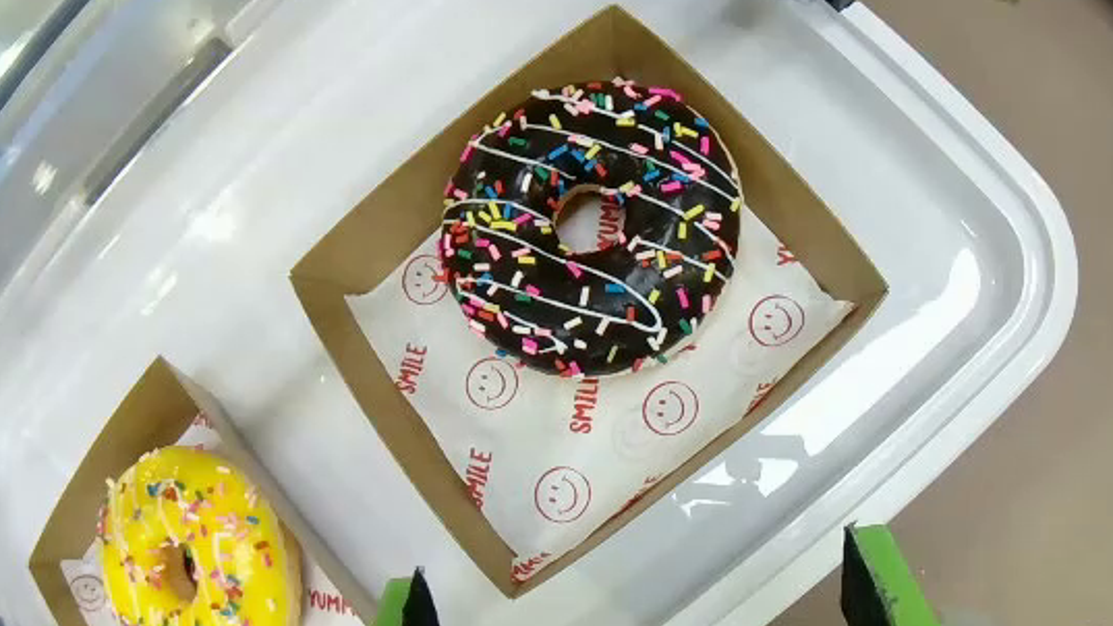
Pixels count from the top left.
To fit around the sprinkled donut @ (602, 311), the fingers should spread 9 centimetres.
